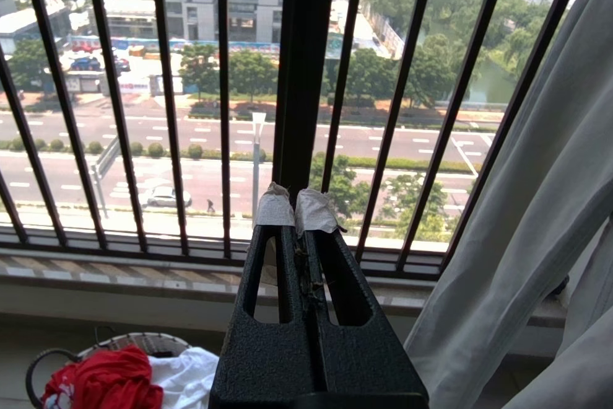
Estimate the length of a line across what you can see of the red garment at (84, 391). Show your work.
True size ≈ 21.6 cm
Edge pixels: (42, 397), (150, 383)
Size in pixels = √((150 − 42)² + (397 − 383)²) = 109 px
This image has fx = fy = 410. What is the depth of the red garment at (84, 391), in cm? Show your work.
Depth = focal length × true size ÷ size in pixels = 410 × 21.6 ÷ 109 = 81.2 cm
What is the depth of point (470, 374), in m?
0.598
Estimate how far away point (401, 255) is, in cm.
111.5
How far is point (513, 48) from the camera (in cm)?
78.7
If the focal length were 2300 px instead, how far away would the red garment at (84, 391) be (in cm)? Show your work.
Depth = focal length × true size ÷ size in pixels = 2300 × 21.6 ÷ 109 = 455.8 cm
